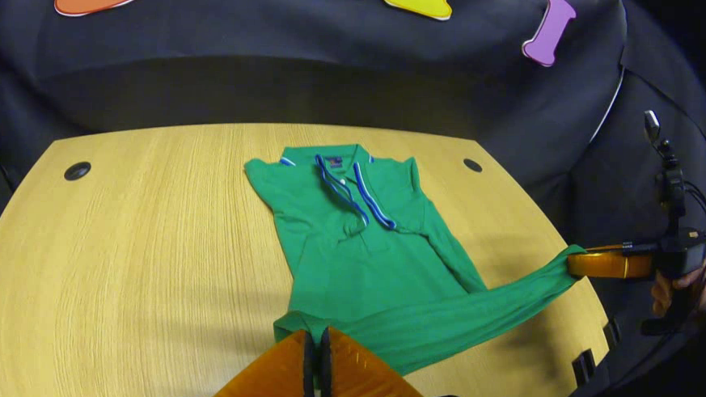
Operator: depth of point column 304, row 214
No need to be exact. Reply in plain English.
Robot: I'd estimate 29 centimetres.
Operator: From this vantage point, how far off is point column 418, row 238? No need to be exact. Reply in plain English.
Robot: Maybe 29 centimetres.
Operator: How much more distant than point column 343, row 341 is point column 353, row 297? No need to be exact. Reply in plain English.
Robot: 11 centimetres behind.
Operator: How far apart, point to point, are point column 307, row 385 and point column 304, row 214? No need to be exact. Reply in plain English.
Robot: Around 23 centimetres, point to point.
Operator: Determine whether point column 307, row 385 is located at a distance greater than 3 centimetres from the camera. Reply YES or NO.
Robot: YES.
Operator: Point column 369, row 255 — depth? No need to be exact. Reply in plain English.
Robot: I'd estimate 25 centimetres.
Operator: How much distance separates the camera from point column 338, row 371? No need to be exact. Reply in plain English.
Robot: That's 8 centimetres.
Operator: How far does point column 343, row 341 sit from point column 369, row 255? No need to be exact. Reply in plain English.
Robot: Approximately 15 centimetres.
